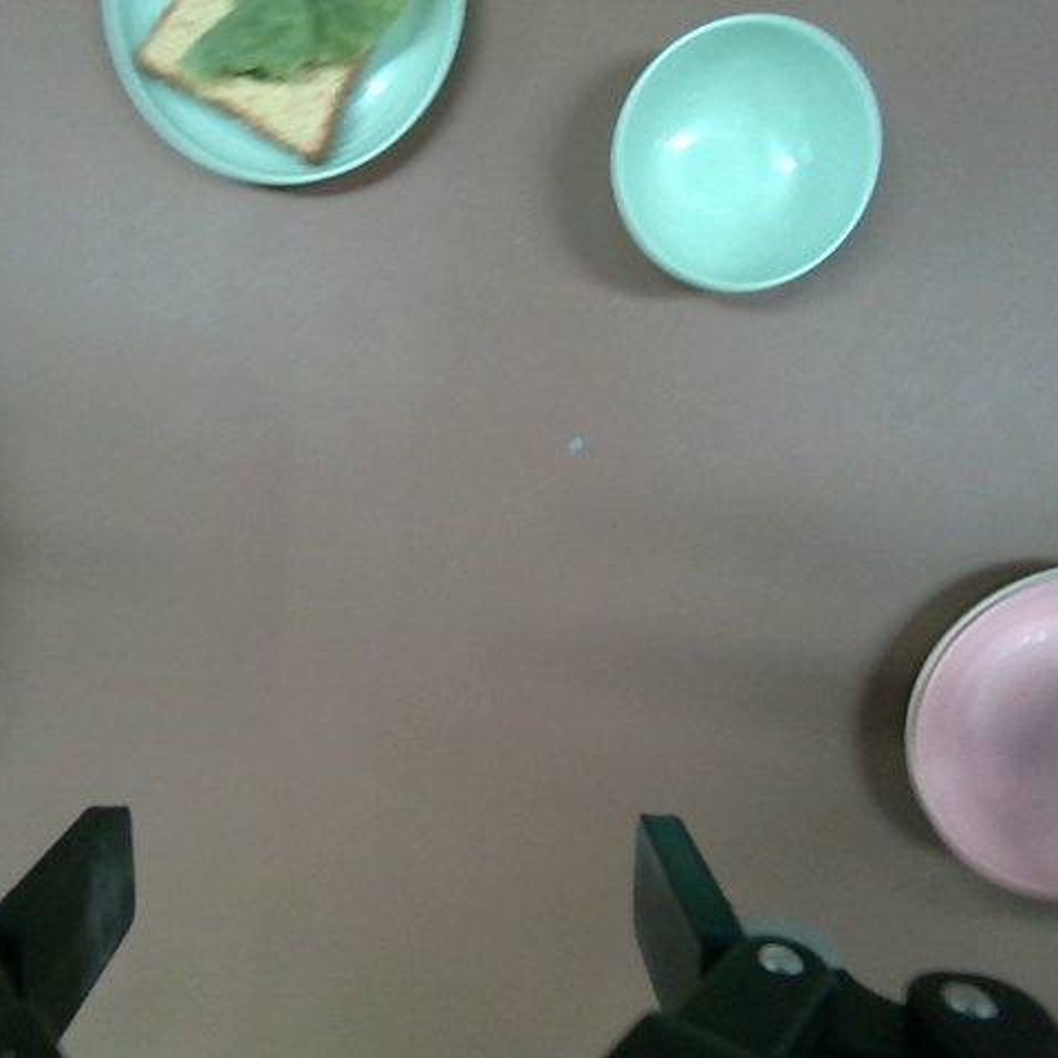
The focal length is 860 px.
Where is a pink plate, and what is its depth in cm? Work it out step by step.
Position in the image: (1021, 717)
Edges: (1021, 580), (1021, 891)
Apparent span = 891 − 580 = 311 px
True span ≈ 19.1 cm
Distance = focal length × true span / apparent span = 860 × 19.1 / 311 = 52.8 cm
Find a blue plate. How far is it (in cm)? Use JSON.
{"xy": [411, 65], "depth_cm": 47.7}
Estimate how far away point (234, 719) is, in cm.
56.5
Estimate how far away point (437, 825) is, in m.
0.571
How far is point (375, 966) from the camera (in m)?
0.592
